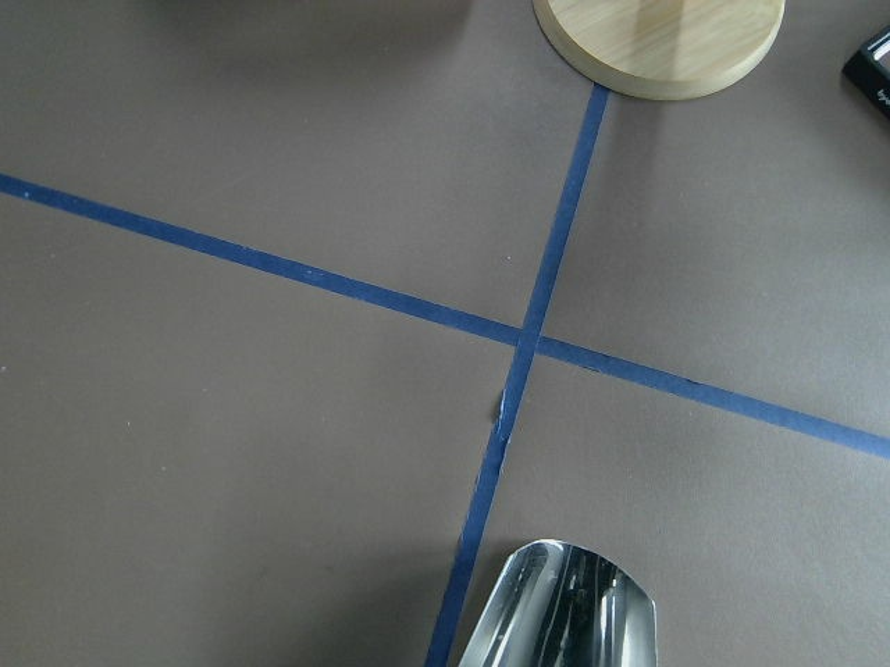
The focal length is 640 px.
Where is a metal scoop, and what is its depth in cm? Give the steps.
Pixel: (563, 607)
Edge pixels: (487, 603), (652, 603)
Apparent size = 652 - 487 = 165 px
Physical size ≈ 7.9 cm
Depth = focal length × physical size / apparent size = 640 × 7.9 / 165 = 30.6 cm
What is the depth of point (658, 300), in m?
0.349
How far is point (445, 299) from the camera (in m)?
0.347
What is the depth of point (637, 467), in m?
0.329
